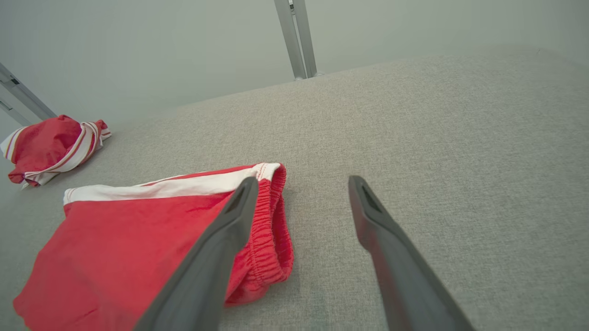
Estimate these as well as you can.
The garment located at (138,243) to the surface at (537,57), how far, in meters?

0.581 m

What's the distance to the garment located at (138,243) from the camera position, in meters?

0.225 m

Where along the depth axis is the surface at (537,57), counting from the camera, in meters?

0.314 m

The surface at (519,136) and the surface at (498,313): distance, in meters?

0.180 m

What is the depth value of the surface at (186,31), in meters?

0.644 m

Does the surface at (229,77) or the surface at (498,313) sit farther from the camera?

The surface at (229,77)

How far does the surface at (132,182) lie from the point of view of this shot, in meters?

0.321 m

